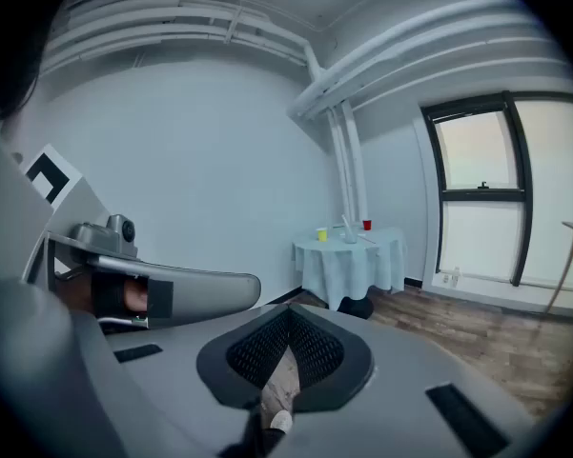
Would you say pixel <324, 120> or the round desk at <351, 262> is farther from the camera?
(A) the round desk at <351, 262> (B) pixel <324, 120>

B

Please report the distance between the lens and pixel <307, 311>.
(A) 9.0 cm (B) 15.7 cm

A

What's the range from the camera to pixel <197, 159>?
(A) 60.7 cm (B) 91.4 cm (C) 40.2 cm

B

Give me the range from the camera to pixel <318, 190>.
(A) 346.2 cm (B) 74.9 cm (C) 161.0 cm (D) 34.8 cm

C

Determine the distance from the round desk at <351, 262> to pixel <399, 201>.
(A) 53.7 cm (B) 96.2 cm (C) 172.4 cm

B

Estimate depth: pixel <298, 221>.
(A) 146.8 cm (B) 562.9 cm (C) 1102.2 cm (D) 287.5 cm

A

